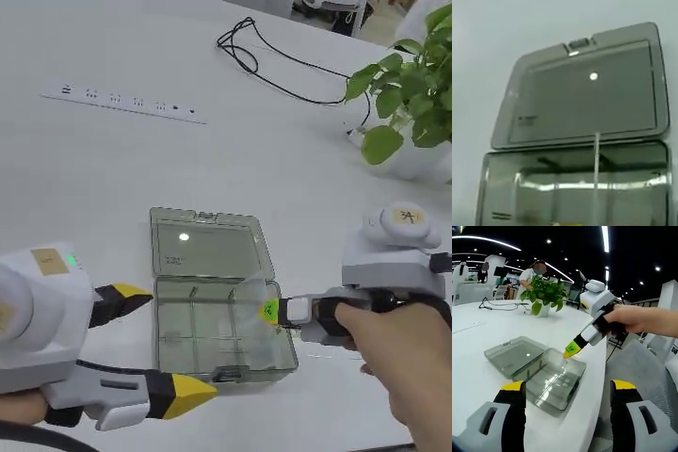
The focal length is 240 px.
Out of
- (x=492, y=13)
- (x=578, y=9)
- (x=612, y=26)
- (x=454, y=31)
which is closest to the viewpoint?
(x=612, y=26)

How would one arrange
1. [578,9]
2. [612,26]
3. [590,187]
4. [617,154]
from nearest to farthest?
[617,154], [590,187], [612,26], [578,9]

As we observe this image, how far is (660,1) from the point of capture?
0.246 m

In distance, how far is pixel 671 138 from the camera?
0.584ft

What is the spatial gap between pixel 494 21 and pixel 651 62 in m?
0.360

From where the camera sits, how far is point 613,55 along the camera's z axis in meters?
0.217

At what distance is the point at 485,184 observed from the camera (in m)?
0.201

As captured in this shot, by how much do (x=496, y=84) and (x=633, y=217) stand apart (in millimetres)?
255

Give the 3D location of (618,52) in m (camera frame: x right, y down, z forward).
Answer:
(0.050, -0.058, 0.216)

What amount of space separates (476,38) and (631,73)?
0.371 meters

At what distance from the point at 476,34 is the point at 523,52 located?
0.192m

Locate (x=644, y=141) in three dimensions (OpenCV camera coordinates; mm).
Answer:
(51, 18, 145)

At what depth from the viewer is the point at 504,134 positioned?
0.230 m

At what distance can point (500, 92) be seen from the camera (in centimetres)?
31.8

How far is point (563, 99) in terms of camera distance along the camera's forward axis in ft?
0.728

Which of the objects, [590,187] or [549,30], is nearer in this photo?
[590,187]

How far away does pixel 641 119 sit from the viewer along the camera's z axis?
0.555 feet

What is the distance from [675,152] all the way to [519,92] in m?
0.171

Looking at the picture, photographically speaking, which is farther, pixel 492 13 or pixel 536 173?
pixel 492 13

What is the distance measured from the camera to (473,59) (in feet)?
1.338

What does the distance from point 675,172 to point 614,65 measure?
0.109 m

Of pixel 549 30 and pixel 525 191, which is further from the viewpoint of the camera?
pixel 549 30

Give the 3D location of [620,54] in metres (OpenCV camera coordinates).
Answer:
(0.052, -0.056, 0.213)
